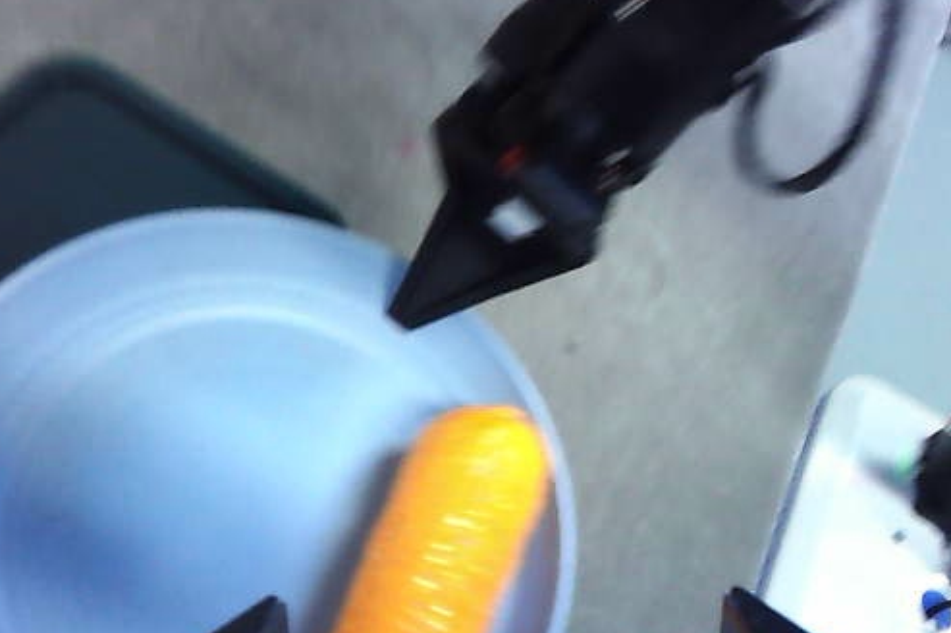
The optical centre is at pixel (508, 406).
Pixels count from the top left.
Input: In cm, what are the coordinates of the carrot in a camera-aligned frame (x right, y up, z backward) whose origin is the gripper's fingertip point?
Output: (-1.7, -0.7, -16.1)
